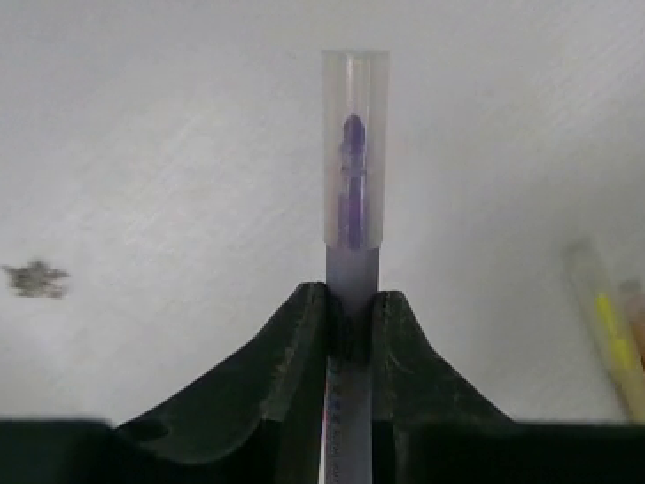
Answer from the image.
In three-dimensional space, how far apart are the point at column 208, row 57 and the point at column 500, row 265? Answer in a sentence.
The point at column 208, row 57 and the point at column 500, row 265 are 12.3 centimetres apart.

Please report the distance between the lens and the point at column 518, row 378. Answer in a sentence.
The depth of the point at column 518, row 378 is 23.8 centimetres.

Estimate how far from the lens the point at column 465, row 82 is. Answer in a sentence.
The distance between the lens and the point at column 465, row 82 is 23.2 centimetres.

